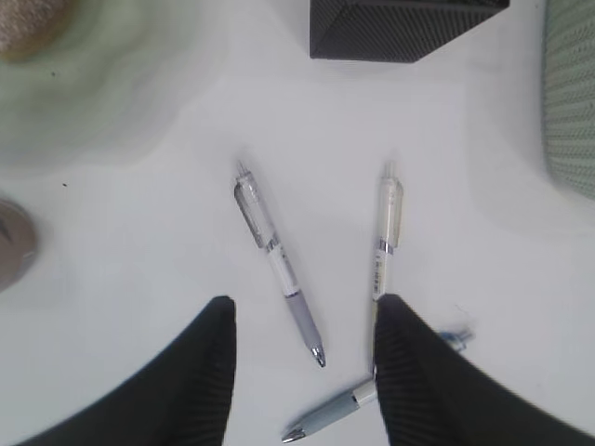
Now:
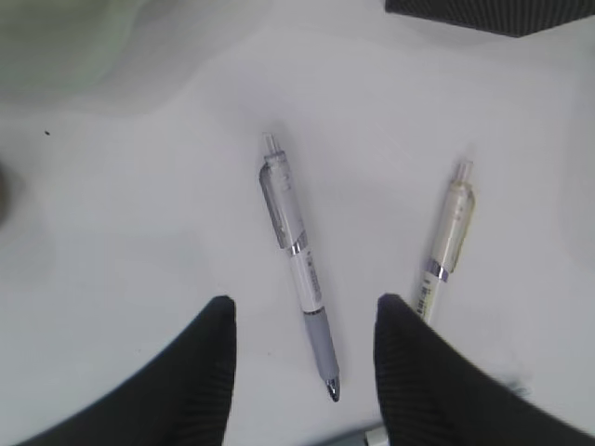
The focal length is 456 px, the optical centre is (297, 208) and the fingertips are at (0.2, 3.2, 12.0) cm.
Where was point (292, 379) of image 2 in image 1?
[284, 354]
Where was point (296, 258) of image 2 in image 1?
[272, 253]
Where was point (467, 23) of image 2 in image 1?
[373, 58]
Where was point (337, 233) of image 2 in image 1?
[302, 230]
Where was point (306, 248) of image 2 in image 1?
[279, 244]
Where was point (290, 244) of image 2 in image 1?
[266, 243]
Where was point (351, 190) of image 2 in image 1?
[308, 195]
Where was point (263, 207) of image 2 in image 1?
[240, 218]
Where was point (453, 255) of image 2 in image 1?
[394, 233]
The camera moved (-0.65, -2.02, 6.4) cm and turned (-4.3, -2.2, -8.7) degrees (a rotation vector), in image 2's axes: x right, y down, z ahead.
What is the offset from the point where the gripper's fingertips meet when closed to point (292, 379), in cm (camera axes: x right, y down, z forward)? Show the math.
Match in image 1: (284, 354)
Lens distortion: small
Without the rotation = (284, 354) rotated by (4.3, 2.2, 8.7) degrees = (283, 315)
Parallax in y = 315 - 379 = -64 px
Pixels from centre = 315 - 208 = 107 px
Depth = (focal length × move down - pixels from centre × move ahead) / parallax = (456 × (-2.02) - 107 × 6.4) / (-64) = (-921.12 - 684.8) / (-64) = -1605.92 / (-64) = 25.1 cm
Right of the camera = (x - centre x) × depth / focal length = (292 - 297) × 25.1 / 456 = -0.3 cm
Down from the camera = (y - centre y) × depth / focal length = (379 - 208) × 25.1 / 456 = 9.4 cm
Offset = (right, down, depth) - fingertips = (-0.3, 9.4, 25.1) - (0.2, 3.2, 12.0) = (-0.5, 6.2, 13.1) cm
Between the fingers? no
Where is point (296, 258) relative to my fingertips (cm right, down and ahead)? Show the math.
Match in image 1: (272, 253)
Lens distortion: small
Without the rotation = (272, 253) rotated by (4.3, 2.2, 8.7) degrees = (286, 216)
Parallax in y = 216 - 258 = -42 px
Pixels from centre = 216 - 208 = 8 px
Depth = (focal length × move down - pixels from centre × move ahead) / parallax = (456 × (-2.02) - 8 × 6.4) / (-42) = (-921.12 - 51.2) / (-42) = -972.32 / (-42) = 23.2 cm
Right of the camera = (x - centre x) × depth / focal length = (296 - 297) × 23.2 / 456 = -0.1 cm
Down from the camera = (y - centre y) × depth / focal length = (258 - 208) × 23.2 / 456 = 2.5 cm
Offset = (right, down, depth) - fingertips = (-0.1, 2.5, 23.2) - (0.2, 3.2, 12.0) = (-0.3, -0.7, 11.2) cm
Between the fingers? no
